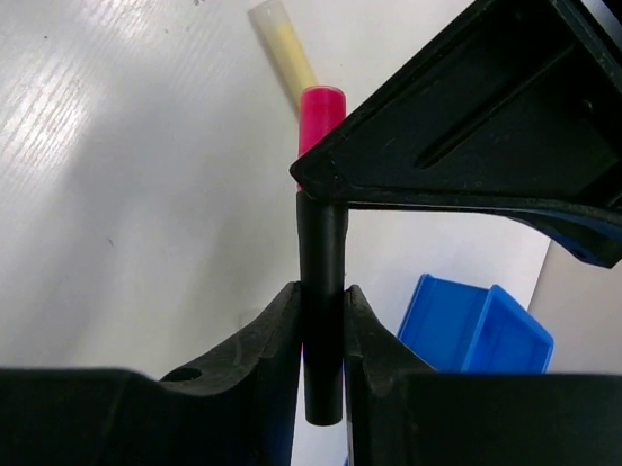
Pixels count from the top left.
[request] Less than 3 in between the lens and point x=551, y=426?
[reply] yep
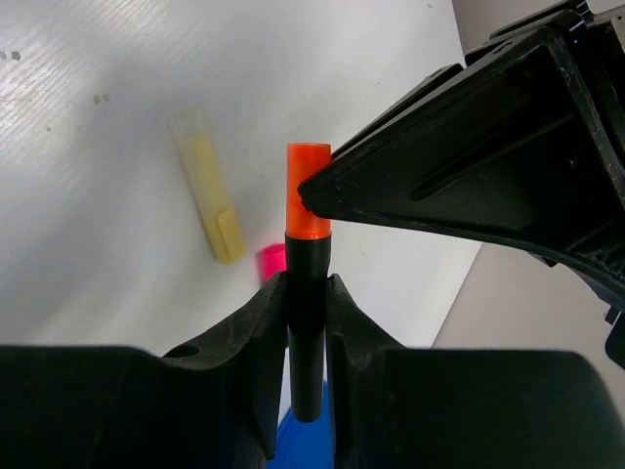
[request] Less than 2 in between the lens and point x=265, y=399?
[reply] nope
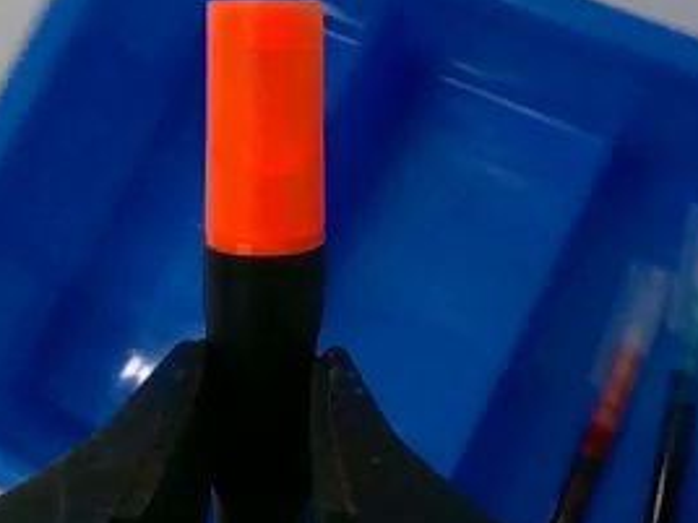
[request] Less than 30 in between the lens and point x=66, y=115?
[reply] yep
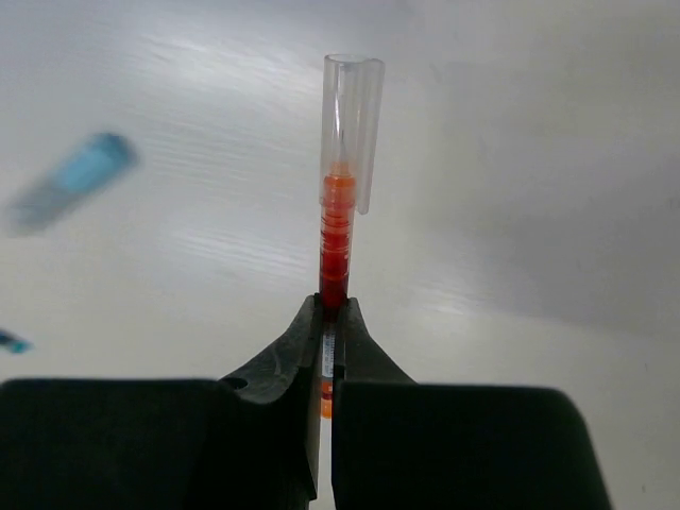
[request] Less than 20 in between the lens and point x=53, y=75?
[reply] yep
